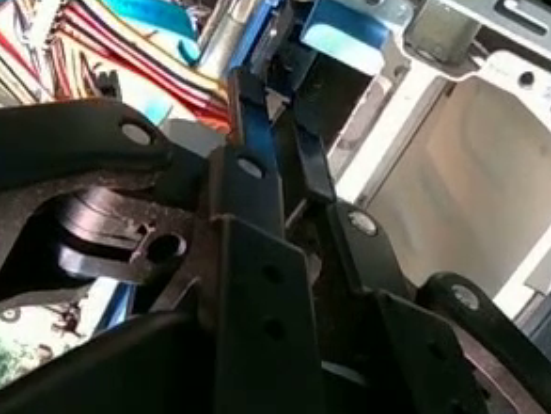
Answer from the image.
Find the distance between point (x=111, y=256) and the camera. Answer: Around 4.4 in.
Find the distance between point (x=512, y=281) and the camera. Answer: Around 6.6 in.
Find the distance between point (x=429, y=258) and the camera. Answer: Around 10.3 in.
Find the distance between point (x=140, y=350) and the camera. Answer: Around 3.3 in.
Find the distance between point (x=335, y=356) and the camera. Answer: Around 4.2 in.
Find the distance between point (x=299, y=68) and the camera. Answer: Around 6.2 in.
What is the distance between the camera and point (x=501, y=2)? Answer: Around 5.4 in.
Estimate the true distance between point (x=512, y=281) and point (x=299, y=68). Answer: Around 2.6 in.
